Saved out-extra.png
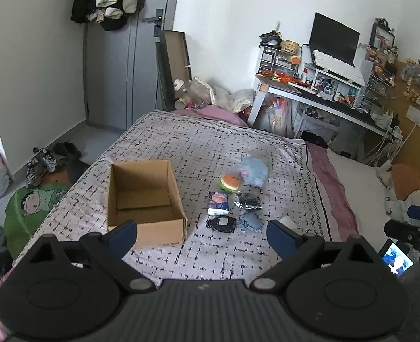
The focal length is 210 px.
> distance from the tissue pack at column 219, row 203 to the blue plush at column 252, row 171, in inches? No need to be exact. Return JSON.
{"answer_in": 6}
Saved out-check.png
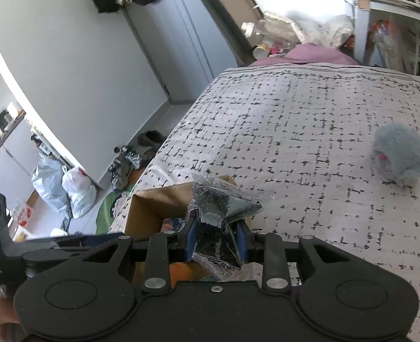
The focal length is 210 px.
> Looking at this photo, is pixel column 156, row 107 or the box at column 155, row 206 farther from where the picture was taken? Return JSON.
{"answer": "pixel column 156, row 107"}
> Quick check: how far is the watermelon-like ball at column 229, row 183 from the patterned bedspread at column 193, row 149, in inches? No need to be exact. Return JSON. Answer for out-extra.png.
{"answer_in": 9}
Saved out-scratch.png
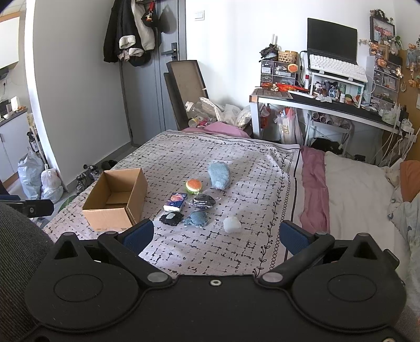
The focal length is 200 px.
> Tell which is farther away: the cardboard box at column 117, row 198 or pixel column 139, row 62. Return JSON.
{"answer": "pixel column 139, row 62"}
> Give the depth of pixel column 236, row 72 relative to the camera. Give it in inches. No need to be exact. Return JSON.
{"answer_in": 50}
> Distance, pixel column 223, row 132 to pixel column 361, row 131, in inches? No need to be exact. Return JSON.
{"answer_in": 40}
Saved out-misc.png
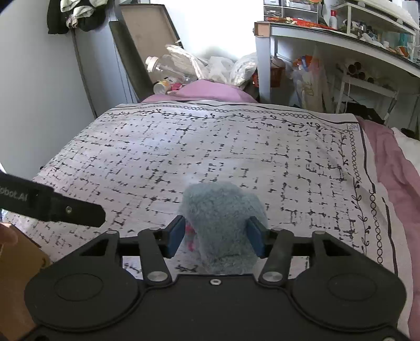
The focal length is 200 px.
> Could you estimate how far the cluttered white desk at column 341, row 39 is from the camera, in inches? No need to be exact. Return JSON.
{"answer_in": 13}
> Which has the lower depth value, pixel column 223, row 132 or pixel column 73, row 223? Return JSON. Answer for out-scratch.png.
{"answer": "pixel column 73, row 223"}
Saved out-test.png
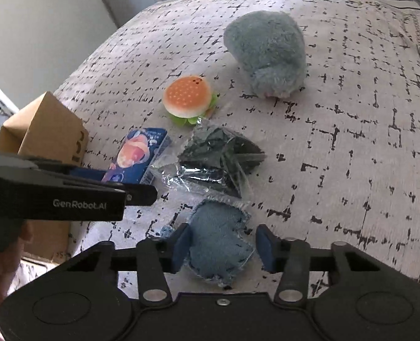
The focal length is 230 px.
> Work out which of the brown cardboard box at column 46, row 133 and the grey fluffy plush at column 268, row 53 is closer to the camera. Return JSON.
{"answer": "grey fluffy plush"}
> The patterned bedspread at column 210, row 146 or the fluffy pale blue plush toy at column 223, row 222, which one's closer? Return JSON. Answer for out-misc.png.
{"answer": "fluffy pale blue plush toy"}
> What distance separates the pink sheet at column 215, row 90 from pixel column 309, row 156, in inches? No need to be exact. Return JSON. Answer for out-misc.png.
{"answer_in": 16}
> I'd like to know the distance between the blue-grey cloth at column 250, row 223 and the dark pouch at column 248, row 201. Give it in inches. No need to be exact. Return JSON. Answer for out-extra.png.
{"answer_in": 2}
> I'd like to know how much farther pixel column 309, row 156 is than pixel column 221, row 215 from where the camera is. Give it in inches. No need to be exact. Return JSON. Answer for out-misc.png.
{"answer_in": 7}
